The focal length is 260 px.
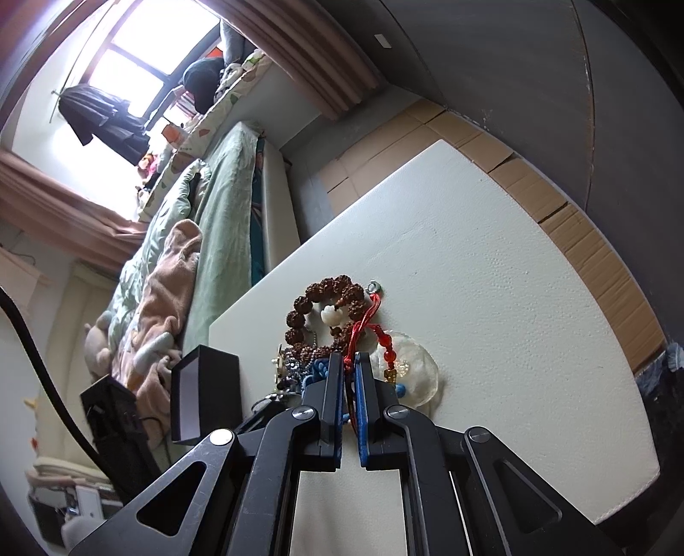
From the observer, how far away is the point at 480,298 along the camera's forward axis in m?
0.167

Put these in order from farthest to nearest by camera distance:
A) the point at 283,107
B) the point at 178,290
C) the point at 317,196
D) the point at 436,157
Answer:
the point at 283,107 > the point at 317,196 > the point at 178,290 > the point at 436,157

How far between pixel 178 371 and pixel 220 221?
43.6cm

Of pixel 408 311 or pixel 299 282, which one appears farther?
pixel 299 282

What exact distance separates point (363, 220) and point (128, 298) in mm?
1259

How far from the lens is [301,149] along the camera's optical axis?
152.1 cm

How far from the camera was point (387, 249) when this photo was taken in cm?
23.4

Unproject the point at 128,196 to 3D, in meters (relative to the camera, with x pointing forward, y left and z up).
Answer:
(1.572, 1.872, 0.843)

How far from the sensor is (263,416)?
7.21 inches

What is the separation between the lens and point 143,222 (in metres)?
1.563

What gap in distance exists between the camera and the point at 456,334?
0.170 metres

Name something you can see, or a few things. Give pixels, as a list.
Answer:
- red cord bracelet (372, 325)
- brown bead bracelet (325, 300)

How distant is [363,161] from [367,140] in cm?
16.2

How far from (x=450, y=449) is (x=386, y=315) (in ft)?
0.496

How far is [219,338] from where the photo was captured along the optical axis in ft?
1.207

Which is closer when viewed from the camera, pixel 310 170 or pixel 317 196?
pixel 317 196

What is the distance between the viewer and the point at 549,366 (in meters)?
0.121

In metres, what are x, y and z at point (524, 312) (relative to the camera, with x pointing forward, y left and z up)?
(0.143, -0.116, -0.012)
